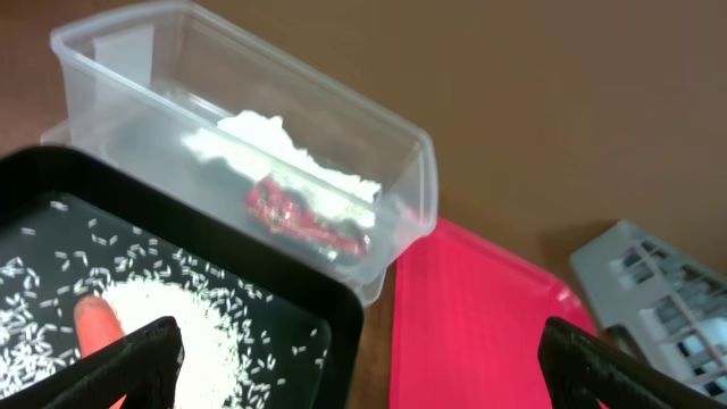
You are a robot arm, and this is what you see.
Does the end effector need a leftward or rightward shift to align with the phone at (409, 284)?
Not in view.

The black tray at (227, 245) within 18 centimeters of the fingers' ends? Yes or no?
No.

